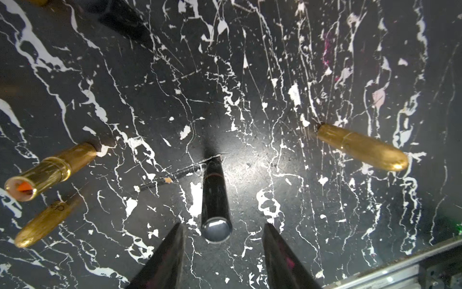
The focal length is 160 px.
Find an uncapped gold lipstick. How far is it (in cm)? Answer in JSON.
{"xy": [45, 173], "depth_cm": 11.0}
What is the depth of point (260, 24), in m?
0.136
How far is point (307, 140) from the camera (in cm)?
17.3
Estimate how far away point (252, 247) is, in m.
0.210
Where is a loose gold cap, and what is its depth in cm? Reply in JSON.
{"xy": [45, 222], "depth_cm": 14.7}
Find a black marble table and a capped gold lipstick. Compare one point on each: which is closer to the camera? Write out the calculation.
Black marble table: pixel (250, 87), depth ~ 15.1 cm
Capped gold lipstick: pixel (362, 147), depth ~ 12.3 cm
Comparison: 12.3 < 15.1
Closer: capped gold lipstick
